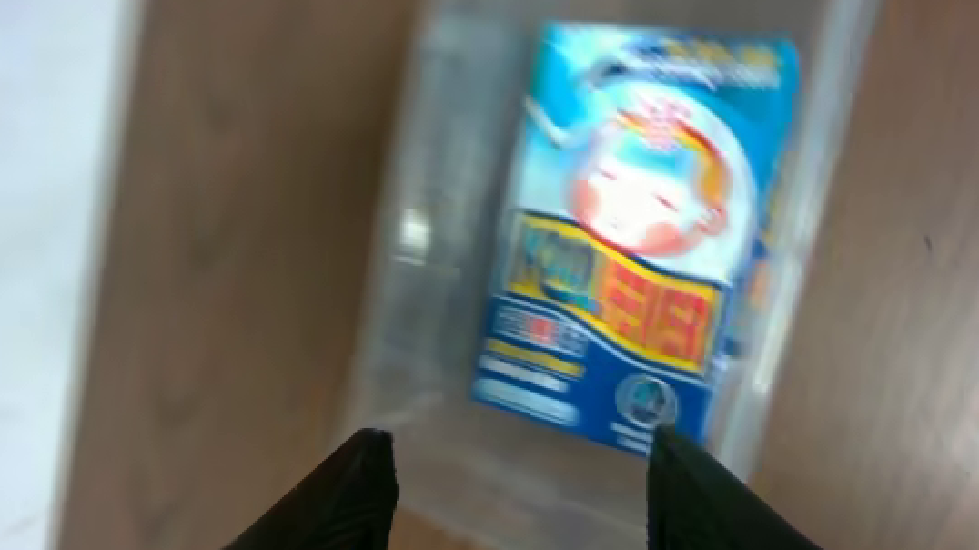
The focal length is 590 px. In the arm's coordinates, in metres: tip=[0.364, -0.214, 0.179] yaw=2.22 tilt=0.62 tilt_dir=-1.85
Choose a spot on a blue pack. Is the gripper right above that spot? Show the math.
Blue pack: pixel (659, 106)
Spot straight below the gripper: (653, 340)
Offset right in the picture: about 0.003 m
Offset up in the picture: about 0.095 m
Picture right, in the arm's axes = (cos(yaw), sin(yaw)) = (cos(2.22), sin(2.22)) = (-0.605, 0.797)
Picture up, in the arm's axes = (-sin(yaw), cos(yaw)) = (-0.797, -0.605)
Move = offset right * picture right + offset up * picture up = 0.003 * (-0.605, 0.797) + 0.095 * (-0.797, -0.605) = (-0.078, -0.055) m
Goal = tip + move = (0.364, -0.214) + (-0.078, -0.055) = (0.286, -0.269) m
Distance to move = sqrt((-0.078)^2 + (-0.055)^2) = 0.095 m
Lined up (within 0.02 m)? 0.095 >= 0.02, so no
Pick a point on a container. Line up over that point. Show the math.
Container: pixel (526, 488)
Spot straight below the gripper: (653, 340)
Offset right in the picture: about -0.067 m
Offset up in the picture: about -0.082 m
Picture right, in the arm's axes = (cos(yaw), sin(yaw)) = (cos(2.22), sin(2.22)) = (-0.605, 0.797)
Picture up, in the arm's axes = (-sin(yaw), cos(yaw)) = (-0.797, -0.605)
Move = offset right * picture right + offset up * picture up = -0.067 * (-0.605, 0.797) + (-0.082) * (-0.797, -0.605) = (0.106, -0.004) m
Goal = tip + move = (0.364, -0.214) + (0.106, -0.004) = (0.470, -0.218) m
Distance to move = sqrt(0.106^2 + (-0.004)^2) = 0.106 m
Already lined up (within 0.02 m)? 0.106 >= 0.02, so no
